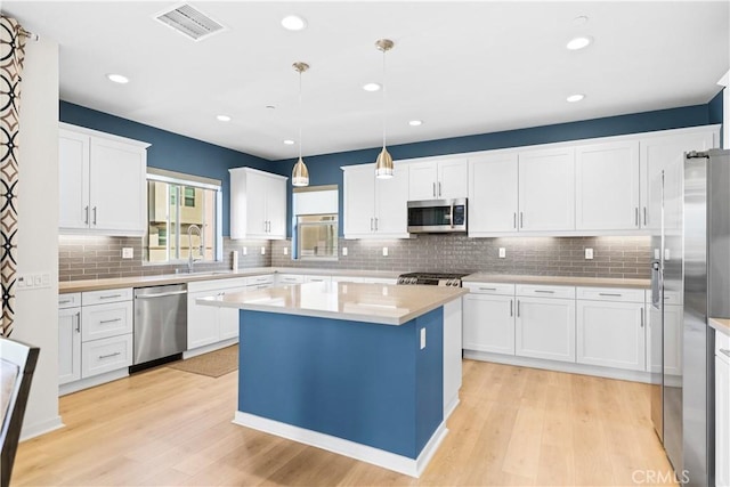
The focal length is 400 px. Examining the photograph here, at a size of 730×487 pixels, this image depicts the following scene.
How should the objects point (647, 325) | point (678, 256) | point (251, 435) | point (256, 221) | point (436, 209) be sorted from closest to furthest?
point (678, 256) → point (251, 435) → point (647, 325) → point (436, 209) → point (256, 221)

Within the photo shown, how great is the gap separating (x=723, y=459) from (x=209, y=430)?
287cm

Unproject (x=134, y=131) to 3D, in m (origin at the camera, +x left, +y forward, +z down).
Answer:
(2.58, 4.42, -1.25)

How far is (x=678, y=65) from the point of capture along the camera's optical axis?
3.04 meters

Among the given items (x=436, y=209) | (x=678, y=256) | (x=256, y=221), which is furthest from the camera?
(x=256, y=221)

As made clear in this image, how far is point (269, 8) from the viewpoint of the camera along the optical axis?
92.0 inches

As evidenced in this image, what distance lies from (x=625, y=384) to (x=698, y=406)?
1.92 metres

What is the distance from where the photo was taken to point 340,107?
13.1 ft

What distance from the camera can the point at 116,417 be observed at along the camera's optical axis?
293cm

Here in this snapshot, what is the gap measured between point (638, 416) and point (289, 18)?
146 inches

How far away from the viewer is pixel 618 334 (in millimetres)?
3752

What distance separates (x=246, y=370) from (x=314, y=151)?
151 inches

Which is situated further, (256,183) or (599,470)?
(256,183)

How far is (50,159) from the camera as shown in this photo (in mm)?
2711

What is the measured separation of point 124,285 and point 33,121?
1682 millimetres

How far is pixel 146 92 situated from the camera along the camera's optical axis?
3588 millimetres

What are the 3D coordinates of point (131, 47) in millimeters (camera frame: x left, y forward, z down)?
(1636, 2779, -1376)

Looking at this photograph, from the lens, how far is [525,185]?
14.5 ft

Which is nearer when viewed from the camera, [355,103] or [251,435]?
[251,435]

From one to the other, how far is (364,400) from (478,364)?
2.26 metres

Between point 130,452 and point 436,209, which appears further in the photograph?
point 436,209

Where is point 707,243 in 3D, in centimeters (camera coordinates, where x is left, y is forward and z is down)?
(-167, 193, 0)

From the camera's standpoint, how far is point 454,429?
276 cm
